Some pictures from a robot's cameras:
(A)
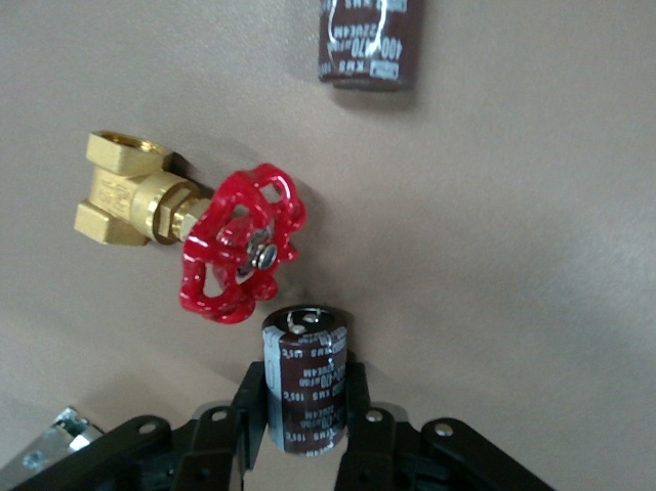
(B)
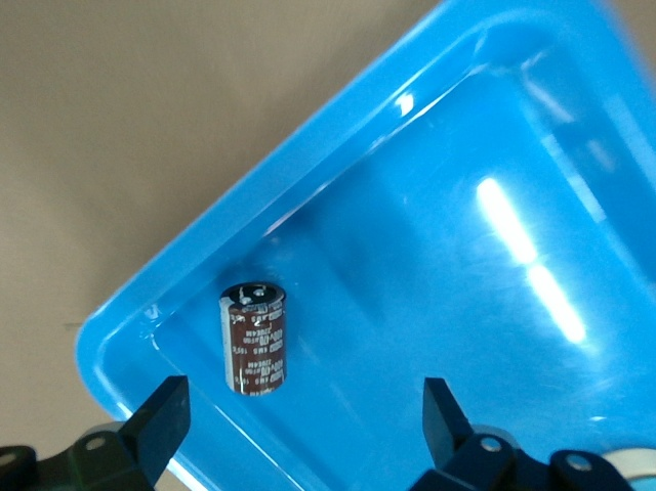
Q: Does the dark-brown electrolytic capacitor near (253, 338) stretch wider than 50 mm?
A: No.
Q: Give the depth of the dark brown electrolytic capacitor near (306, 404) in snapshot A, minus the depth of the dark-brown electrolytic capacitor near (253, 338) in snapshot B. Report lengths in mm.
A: -40 mm.
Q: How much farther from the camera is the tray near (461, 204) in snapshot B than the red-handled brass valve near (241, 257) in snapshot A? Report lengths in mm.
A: 64 mm.
